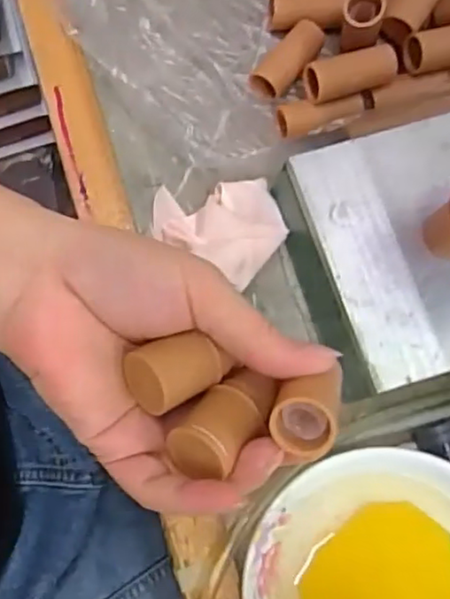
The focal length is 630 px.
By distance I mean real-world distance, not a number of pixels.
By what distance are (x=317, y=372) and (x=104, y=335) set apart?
0.08 meters

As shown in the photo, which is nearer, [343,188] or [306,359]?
[306,359]

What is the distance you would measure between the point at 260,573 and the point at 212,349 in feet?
0.42

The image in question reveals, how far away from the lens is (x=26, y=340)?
21.1 centimetres

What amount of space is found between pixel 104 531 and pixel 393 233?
257 millimetres

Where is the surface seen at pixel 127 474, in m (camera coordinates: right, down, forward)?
(-0.035, 0.063, 0.220)

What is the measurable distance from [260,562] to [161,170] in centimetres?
21.3

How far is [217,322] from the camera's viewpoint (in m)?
0.22

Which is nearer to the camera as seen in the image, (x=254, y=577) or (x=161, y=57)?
(x=254, y=577)

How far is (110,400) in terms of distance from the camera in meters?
0.22

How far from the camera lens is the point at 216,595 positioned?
0.946ft

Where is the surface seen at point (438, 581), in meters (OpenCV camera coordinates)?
(0.096, 0.129, 0.295)

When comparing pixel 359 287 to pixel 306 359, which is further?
pixel 359 287

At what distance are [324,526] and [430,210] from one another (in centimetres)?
16.1

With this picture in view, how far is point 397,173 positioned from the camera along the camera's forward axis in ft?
1.03

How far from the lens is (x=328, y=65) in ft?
1.13

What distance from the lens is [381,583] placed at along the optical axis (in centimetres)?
29.9

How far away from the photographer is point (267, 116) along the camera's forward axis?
14.59 inches

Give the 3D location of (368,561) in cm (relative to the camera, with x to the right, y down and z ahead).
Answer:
(6.7, 12.4, 30.3)

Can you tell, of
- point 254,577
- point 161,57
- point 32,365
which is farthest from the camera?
point 161,57

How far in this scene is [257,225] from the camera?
0.33 metres

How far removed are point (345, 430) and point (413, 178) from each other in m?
0.13

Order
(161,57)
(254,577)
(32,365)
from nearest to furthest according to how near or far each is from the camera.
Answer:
1. (32,365)
2. (254,577)
3. (161,57)
